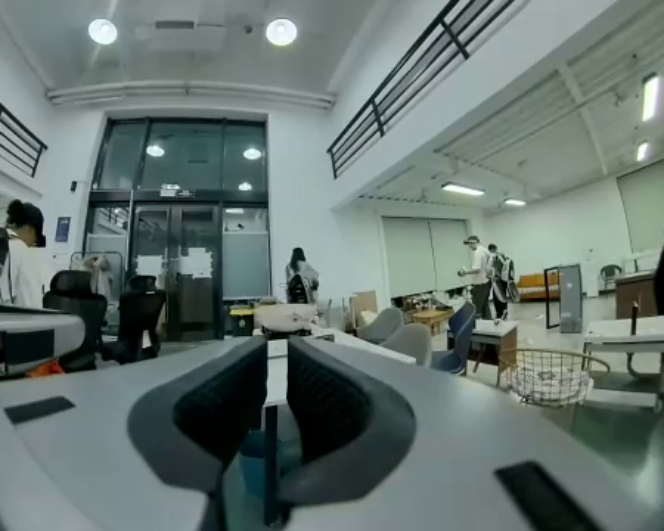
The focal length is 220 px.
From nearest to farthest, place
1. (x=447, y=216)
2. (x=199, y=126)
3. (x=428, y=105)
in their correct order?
1. (x=428, y=105)
2. (x=199, y=126)
3. (x=447, y=216)

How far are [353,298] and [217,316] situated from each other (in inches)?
90.33

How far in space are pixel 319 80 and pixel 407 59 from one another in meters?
2.546

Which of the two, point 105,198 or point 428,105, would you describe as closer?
point 428,105

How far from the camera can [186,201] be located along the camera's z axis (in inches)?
128.31

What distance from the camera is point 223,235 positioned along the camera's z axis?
3563 millimetres

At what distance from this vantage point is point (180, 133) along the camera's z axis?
325.2 cm

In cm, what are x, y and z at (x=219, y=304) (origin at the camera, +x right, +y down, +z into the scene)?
(-187.3, 71.9, 347.2)

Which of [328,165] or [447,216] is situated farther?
[447,216]

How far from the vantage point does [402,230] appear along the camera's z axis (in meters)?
4.966

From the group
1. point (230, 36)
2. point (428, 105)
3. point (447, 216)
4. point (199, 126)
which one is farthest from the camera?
point (447, 216)

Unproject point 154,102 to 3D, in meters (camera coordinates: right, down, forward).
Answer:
(-3.302, -3.083, 2.645)

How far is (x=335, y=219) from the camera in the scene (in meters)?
4.167

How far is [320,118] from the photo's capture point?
421.6cm

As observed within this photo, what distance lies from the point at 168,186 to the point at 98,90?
2519 mm

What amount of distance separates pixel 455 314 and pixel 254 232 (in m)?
3.305

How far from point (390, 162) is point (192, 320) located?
3850 millimetres

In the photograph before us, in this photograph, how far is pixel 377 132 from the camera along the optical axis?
9.544 ft

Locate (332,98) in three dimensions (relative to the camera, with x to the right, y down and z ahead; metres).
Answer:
(0.166, -3.447, 3.882)

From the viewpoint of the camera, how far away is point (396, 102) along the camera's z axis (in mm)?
2513

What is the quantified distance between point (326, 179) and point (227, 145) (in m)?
2.135

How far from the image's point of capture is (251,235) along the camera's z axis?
3782 mm

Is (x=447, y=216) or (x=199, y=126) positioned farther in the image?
(x=447, y=216)
